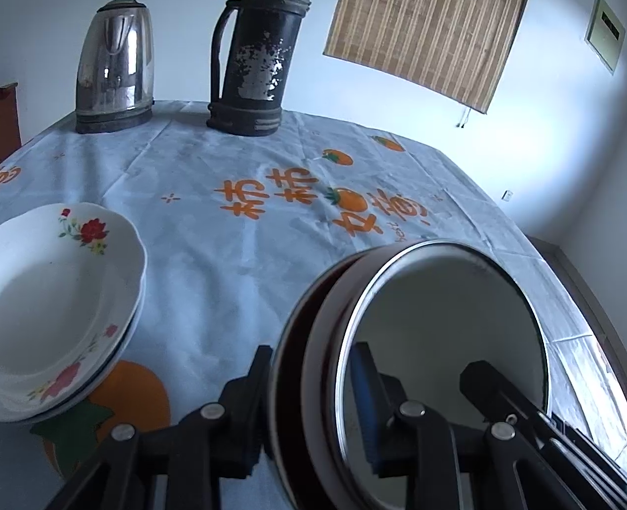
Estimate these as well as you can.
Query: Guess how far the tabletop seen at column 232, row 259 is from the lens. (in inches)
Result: 9.9 inches or so.
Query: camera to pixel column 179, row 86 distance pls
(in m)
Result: 1.476 metres or so.
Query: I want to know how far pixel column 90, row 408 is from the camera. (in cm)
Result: It's 12.5 centimetres away.
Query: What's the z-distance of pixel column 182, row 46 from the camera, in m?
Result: Roughly 1.314 metres from the viewpoint.
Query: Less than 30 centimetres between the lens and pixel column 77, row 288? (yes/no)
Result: Yes.
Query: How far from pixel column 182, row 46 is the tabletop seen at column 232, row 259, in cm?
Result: Straight line: 174.1 centimetres.
